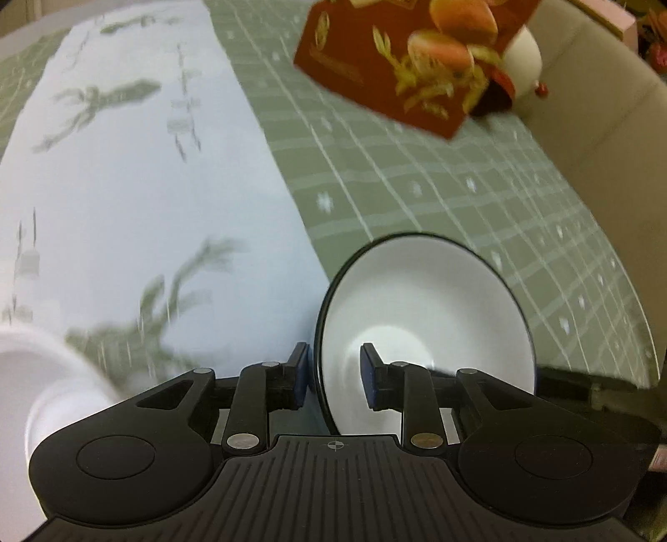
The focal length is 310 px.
> The red printed box at 396,62 is how far from the camera?
29.9 centimetres
> Report the depth value at the green grid-patterned tablecloth at 459,187.
32.1 centimetres
> Work out how far the white printed runner at 125,187 is from the camera's viewpoint.
20.2 centimetres
> So which is further, the surface at 361,532 or the surface at 242,215?
the surface at 242,215
> The surface at 126,305 and the surface at 142,418: which of them is farther from the lens?
the surface at 126,305
> So how far away from us is the surface at 144,282 in this picture?
17.7 centimetres
